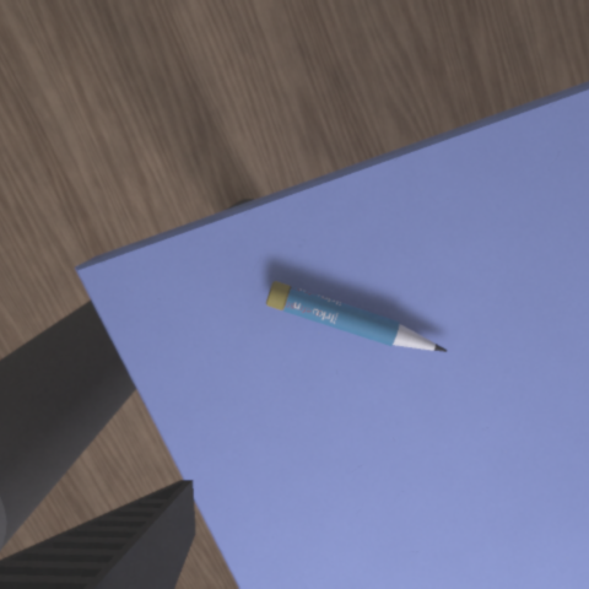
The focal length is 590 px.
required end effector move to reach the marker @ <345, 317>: 2.2 cm to the left, 0.7 cm up and 15.9 cm forward.
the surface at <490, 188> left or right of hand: Right.
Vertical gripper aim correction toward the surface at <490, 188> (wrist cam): Up.
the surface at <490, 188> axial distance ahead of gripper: 17.0 cm.
